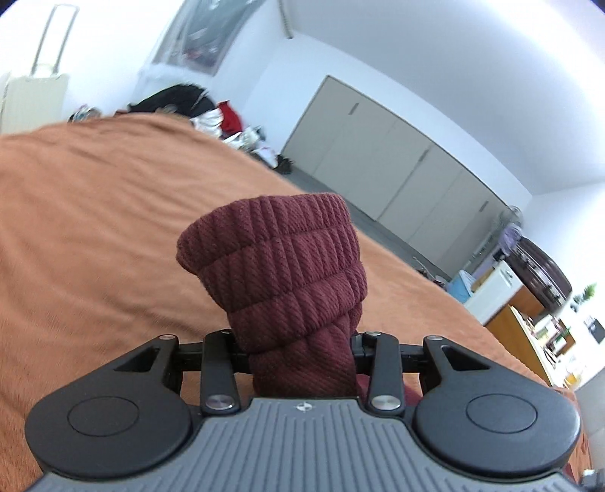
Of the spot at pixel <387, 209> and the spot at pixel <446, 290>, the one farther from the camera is the spot at pixel <387, 209>.
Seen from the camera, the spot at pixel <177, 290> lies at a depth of 0.27 m.
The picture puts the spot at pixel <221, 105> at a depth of 2.11 m.
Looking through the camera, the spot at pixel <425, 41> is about 1.52 m away.
